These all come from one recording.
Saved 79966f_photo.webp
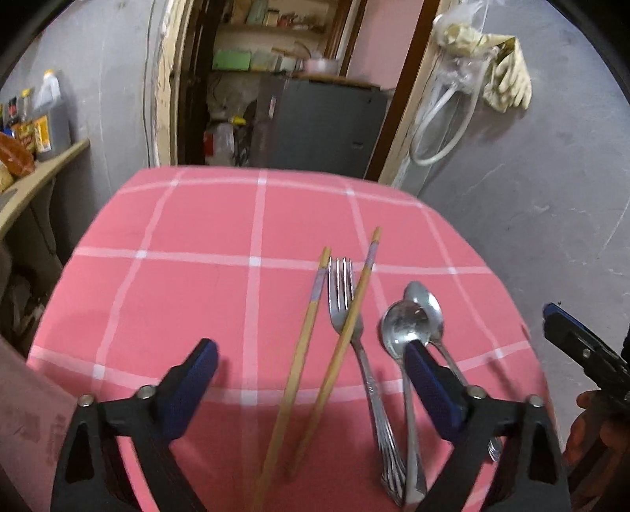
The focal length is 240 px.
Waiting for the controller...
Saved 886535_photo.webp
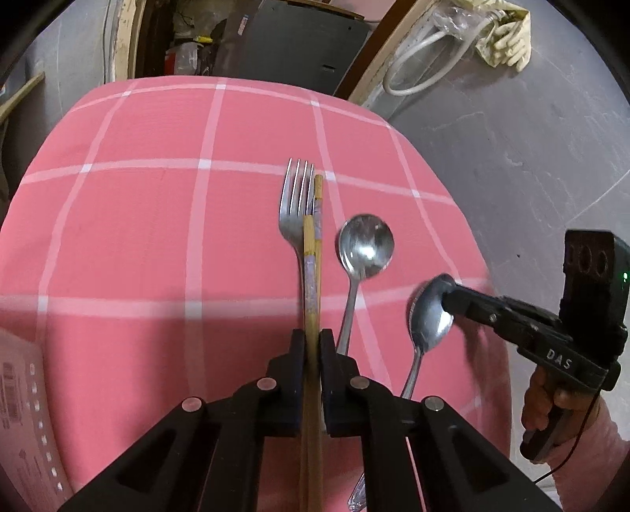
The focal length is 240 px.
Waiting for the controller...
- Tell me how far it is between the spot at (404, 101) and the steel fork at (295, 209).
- 76.2cm.
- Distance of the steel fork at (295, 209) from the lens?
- 16.4cm.
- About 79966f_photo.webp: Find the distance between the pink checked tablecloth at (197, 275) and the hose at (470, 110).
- 73.4cm.
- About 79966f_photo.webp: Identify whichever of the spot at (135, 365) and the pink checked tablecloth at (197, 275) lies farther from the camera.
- The pink checked tablecloth at (197, 275).
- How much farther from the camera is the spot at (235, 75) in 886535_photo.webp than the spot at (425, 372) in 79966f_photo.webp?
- 60.1cm.
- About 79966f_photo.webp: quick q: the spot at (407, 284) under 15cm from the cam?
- No.
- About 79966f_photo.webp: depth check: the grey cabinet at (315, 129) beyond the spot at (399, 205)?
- Yes.
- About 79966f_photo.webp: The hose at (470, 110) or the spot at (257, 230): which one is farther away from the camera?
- The hose at (470, 110).
